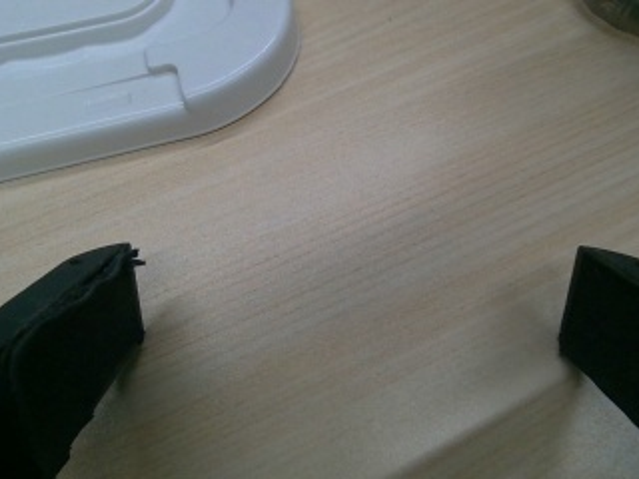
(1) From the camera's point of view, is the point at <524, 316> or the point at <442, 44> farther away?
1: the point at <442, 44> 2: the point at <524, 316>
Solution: 1
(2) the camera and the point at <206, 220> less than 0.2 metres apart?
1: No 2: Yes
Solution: 2
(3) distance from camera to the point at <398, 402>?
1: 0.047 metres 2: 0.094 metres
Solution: 2
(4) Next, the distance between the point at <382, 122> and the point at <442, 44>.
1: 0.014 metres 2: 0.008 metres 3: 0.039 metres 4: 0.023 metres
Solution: 3
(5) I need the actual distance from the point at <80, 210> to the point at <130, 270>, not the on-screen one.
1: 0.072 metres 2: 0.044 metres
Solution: 2
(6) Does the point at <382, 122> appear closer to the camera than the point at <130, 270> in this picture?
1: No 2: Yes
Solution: 1
